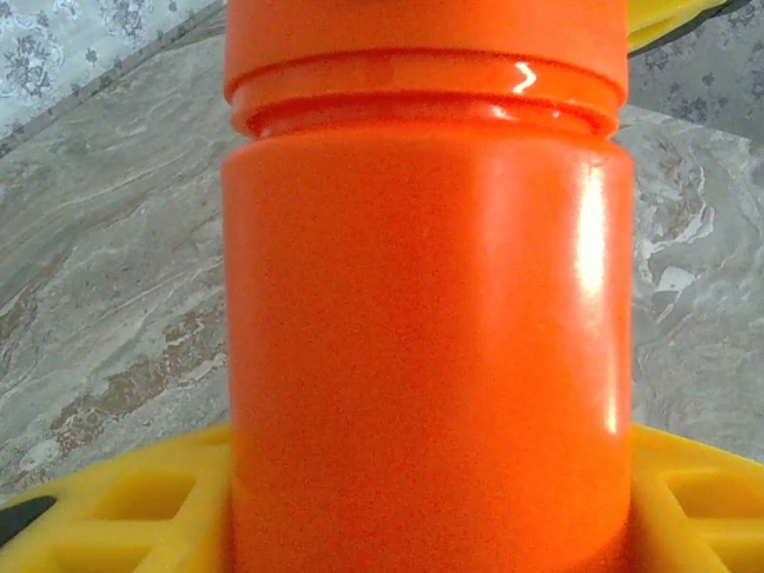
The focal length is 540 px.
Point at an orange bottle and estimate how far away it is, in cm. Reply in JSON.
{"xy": [427, 193], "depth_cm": 4.9}
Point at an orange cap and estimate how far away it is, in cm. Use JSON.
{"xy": [486, 10], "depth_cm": 4.9}
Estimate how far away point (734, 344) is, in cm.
36.2
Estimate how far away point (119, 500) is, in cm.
6.5
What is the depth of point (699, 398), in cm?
33.1
